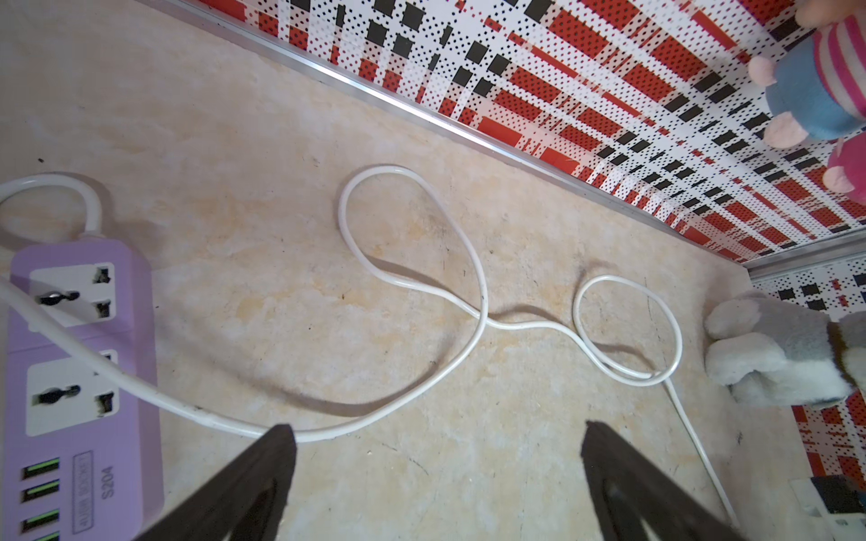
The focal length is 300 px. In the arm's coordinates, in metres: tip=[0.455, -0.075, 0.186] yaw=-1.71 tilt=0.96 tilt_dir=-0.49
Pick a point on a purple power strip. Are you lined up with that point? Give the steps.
Purple power strip: at (103, 502)
Spot straight below the gripper: (346, 421)
Gap right in the picture ≈ -0.121 m
Gap up in the picture ≈ -0.032 m
Picture right, in the arm's axes = (cos(yaw), sin(yaw)) = (cos(-1.71), sin(-1.71)) = (-0.139, -0.990)
Picture up, in the arm's axes = (-sin(yaw), cos(yaw)) = (0.990, -0.139)
Move = gap right × picture right + gap up × picture up = -0.121 × (-0.139, -0.990) + (-0.032) × (0.990, -0.139) = (-0.015, 0.124) m
New position = tip + move = (0.455, -0.075) + (-0.015, 0.124) = (0.440, 0.049) m
Length of the move = √((-0.015)² + 0.124²) = 0.125 m
Lined up (within 0.02 m)? 0.125 ≥ 0.02, so no
